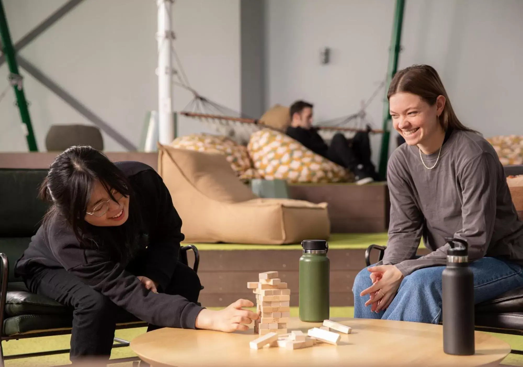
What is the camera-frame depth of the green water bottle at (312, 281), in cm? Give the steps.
Opposite edges: (314, 239), (314, 322)
True size across the line of sight ≈ 23.8 cm
Size in the image = 322 - 239 = 83 px
Focal length ≈ 1000 px
Depth = focal length × true size / size in the image = 1000 × 23.8 / 83 = 286.7 cm
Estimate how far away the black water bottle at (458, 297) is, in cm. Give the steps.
Opposite edges: (456, 238), (459, 355)
True size across the line of sight ≈ 29.4 cm
Size in the image = √((459 - 456)² + (355 - 238)²) = 117 px
Depth = focal length × true size / size in the image = 1000 × 29.4 / 117 = 251.3 cm
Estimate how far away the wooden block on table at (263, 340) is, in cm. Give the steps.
Opposite edges: (249, 347), (278, 334)
True size across the line of sight ≈ 8.2 cm
Size in the image = √((278 - 249)² + (347 - 334)²) = 32 px
Depth = focal length × true size / size in the image = 1000 × 8.2 / 32 = 256.2 cm
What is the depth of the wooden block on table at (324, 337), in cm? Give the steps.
Opposite edges: (307, 331), (339, 340)
True size across the line of sight ≈ 8.9 cm
Size in the image = √((339 - 307)² + (340 - 331)²) = 33 px
Depth = focal length × true size / size in the image = 1000 × 8.9 / 33 = 269.7 cm
